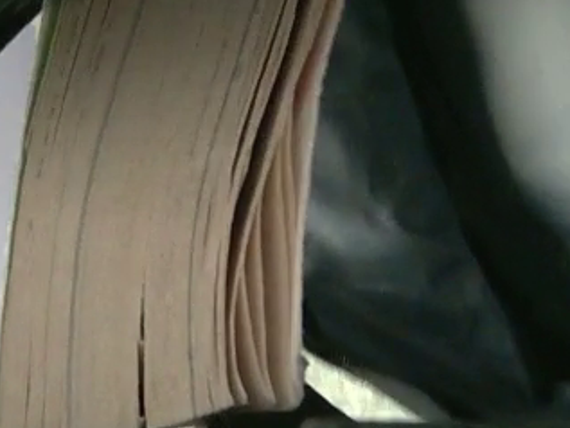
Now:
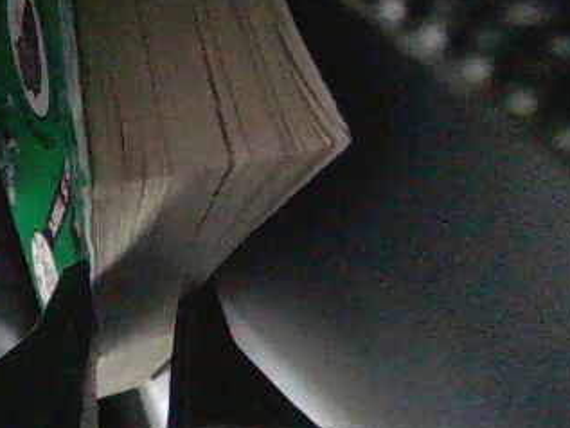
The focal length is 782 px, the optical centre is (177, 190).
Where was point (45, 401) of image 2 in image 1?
on the gripper
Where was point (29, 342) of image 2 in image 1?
on the gripper
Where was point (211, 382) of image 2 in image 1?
on the gripper
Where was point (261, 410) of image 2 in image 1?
on the gripper
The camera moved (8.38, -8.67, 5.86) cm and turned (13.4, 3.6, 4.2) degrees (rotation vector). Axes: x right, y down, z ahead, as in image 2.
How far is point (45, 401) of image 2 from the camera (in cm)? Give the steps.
Match in image 1: it moves with the camera, so can't triangulate
Depth ≈ 8.4 cm
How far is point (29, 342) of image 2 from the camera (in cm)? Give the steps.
Match in image 1: it moves with the camera, so can't triangulate
Depth ≈ 10.1 cm
